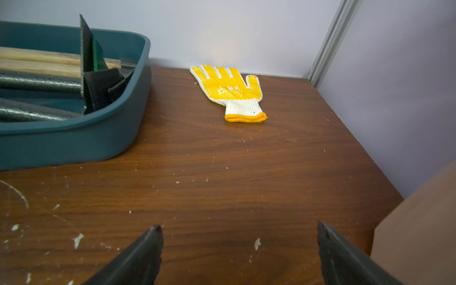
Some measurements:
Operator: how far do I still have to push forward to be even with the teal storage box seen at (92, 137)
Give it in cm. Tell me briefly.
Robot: Estimated 8.6 centimetres.
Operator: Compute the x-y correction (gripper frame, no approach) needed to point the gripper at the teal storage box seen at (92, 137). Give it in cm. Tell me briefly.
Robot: Move 15.3 centimetres to the left and 2.0 centimetres up.
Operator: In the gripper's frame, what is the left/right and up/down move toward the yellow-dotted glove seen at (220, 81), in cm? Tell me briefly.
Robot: Go 4.1 centimetres to the left and 4.5 centimetres up.
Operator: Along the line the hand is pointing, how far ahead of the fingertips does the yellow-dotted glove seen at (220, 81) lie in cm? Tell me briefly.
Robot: About 31.6 centimetres along the axis.
